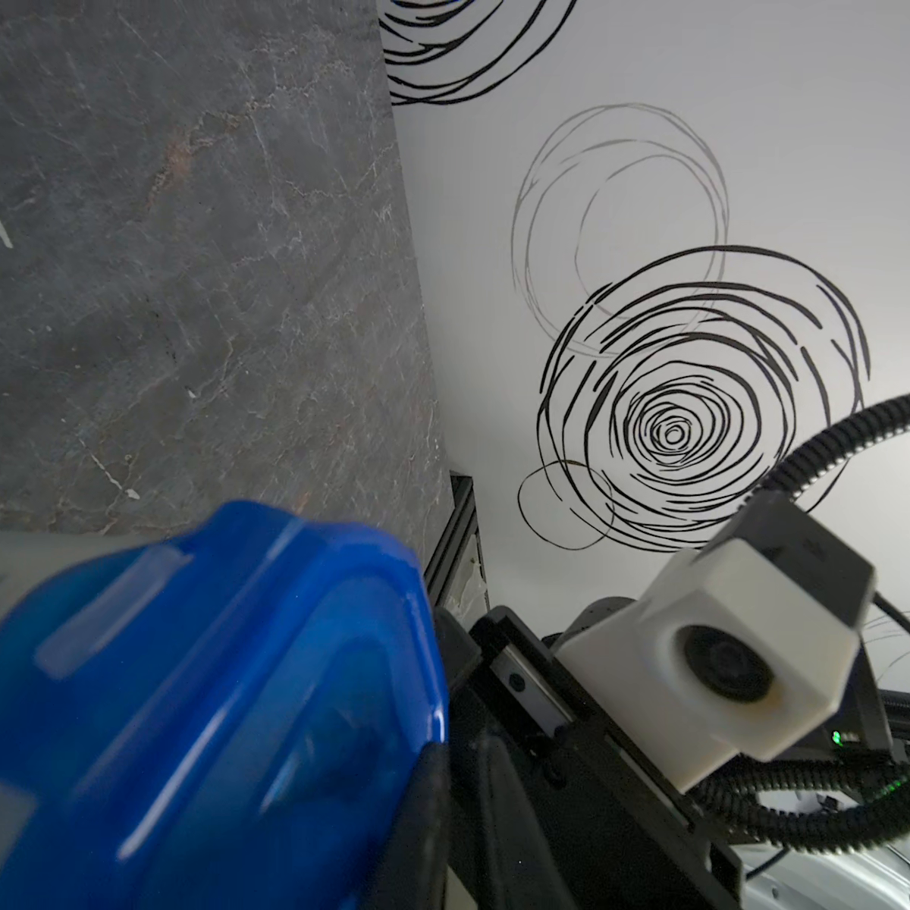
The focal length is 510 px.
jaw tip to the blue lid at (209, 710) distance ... 0.05 m
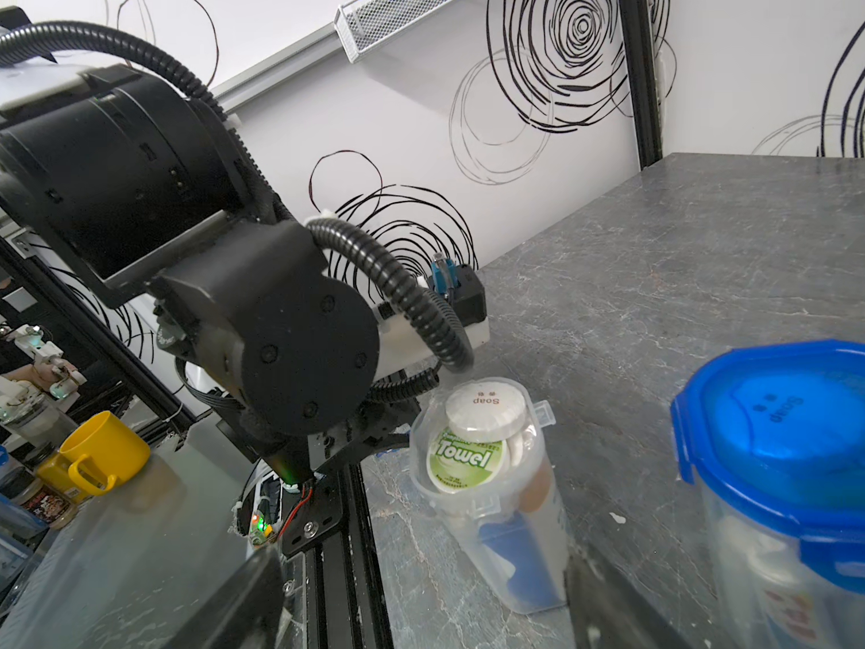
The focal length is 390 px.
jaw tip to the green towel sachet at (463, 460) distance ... 0.11 m
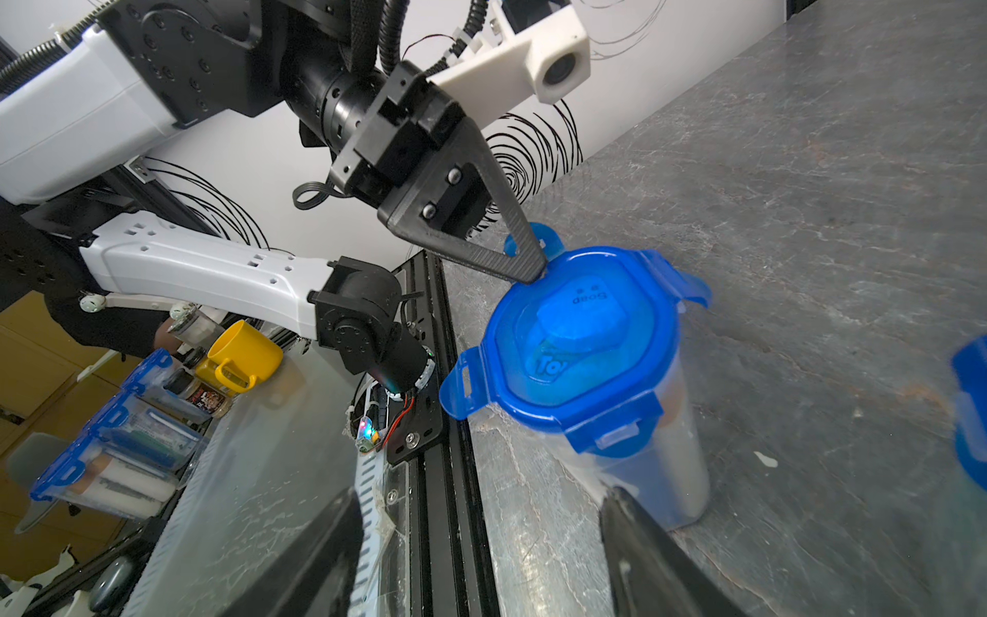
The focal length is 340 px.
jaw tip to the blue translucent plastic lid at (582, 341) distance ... 0.07 m
